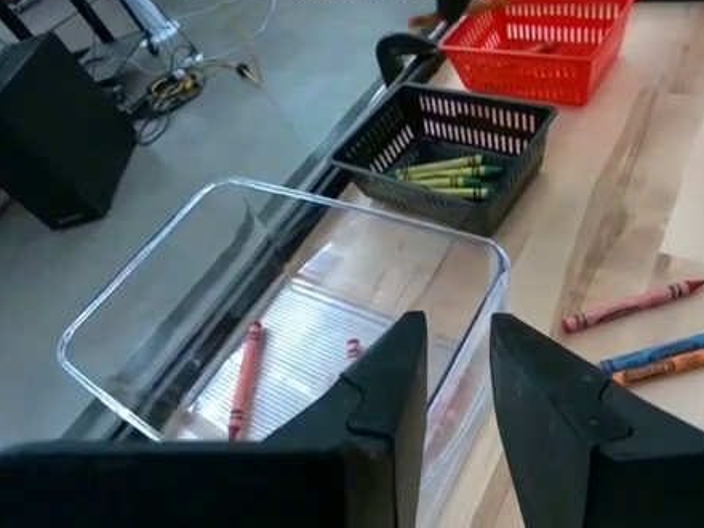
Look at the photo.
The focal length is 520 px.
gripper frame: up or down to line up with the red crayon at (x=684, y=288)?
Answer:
Down.
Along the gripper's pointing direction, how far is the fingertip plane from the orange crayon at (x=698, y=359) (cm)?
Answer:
15.3 centimeters.
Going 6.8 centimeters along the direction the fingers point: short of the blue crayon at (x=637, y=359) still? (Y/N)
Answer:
Y.
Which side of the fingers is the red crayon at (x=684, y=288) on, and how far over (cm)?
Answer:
Right: 15.7 centimeters.
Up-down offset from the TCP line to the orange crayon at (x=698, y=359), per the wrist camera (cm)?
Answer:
Down: 10.3 centimeters.
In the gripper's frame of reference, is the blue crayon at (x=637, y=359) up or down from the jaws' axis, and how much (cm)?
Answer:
Down: 10.9 centimeters.
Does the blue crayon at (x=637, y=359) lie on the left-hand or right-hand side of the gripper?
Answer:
Right.
